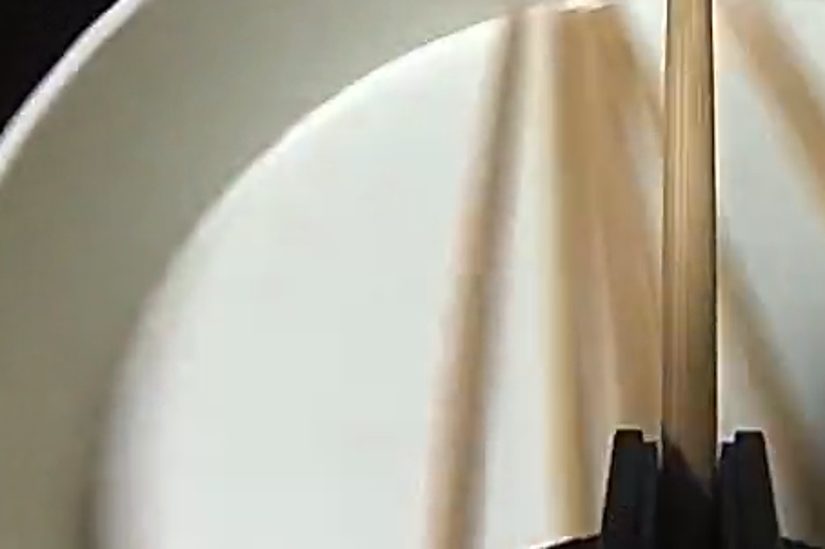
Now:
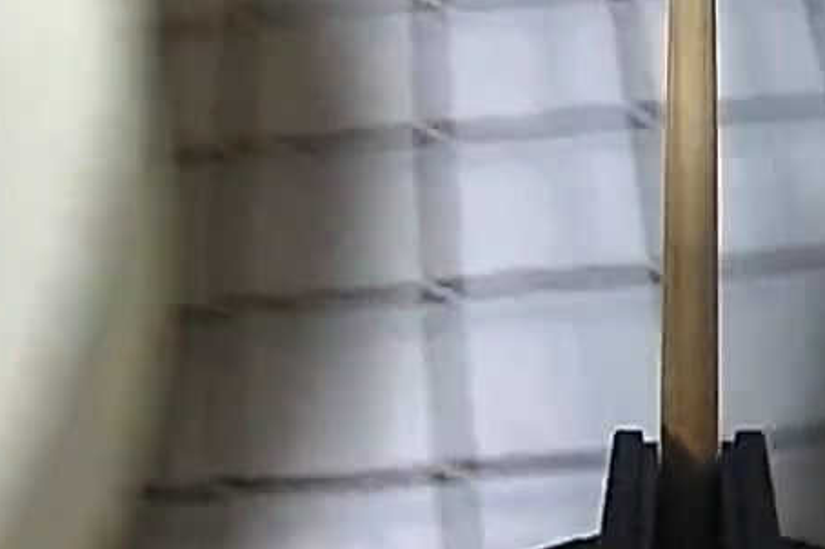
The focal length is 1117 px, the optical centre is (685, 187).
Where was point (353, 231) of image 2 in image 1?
out of view
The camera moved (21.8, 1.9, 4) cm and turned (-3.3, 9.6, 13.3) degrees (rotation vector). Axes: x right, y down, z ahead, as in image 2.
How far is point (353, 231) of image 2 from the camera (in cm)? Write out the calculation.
Match in image 1: out of view, so can't triangulate
Depth by eye ≈ 23.0 cm
